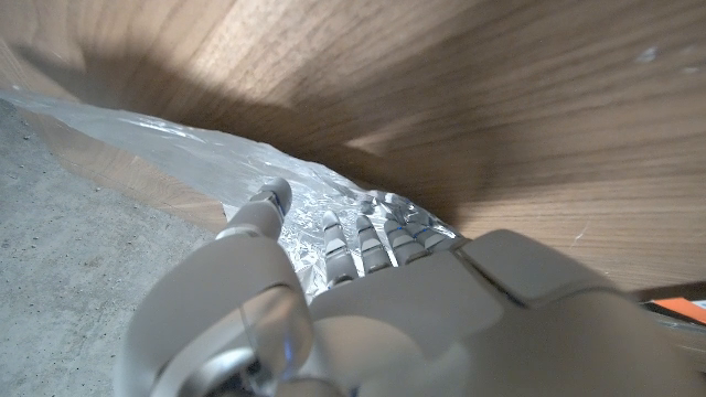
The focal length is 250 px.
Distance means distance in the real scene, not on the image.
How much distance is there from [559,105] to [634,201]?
57 mm

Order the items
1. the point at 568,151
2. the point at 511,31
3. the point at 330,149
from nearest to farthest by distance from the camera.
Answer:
1. the point at 511,31
2. the point at 568,151
3. the point at 330,149

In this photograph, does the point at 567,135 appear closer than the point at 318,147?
Yes

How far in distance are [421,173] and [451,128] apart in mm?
33

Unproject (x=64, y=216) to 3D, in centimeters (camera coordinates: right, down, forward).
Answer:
(-85.0, 3.2, 73.7)

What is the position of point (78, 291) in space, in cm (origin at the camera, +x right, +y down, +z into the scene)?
(-81.4, 24.1, 74.3)

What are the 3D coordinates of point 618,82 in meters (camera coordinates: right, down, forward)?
(0.071, -0.030, 0.064)

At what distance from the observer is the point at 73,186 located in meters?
0.76

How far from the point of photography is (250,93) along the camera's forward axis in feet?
0.39

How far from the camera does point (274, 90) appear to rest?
11.3cm

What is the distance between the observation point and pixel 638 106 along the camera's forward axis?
68mm

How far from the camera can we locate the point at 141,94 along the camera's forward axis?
16.0 centimetres

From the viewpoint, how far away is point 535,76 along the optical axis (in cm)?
7.0

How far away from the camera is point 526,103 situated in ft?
0.25

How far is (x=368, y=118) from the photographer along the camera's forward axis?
0.350 feet

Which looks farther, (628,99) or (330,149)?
(330,149)

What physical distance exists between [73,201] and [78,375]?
0.48 m

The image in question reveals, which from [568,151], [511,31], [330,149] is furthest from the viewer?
[330,149]

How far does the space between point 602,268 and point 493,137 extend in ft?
0.40

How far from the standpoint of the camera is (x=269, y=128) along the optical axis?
13.9 centimetres

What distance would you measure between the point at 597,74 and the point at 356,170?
0.10 meters

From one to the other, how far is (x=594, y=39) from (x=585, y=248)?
118 mm

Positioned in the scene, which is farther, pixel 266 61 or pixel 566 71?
pixel 266 61
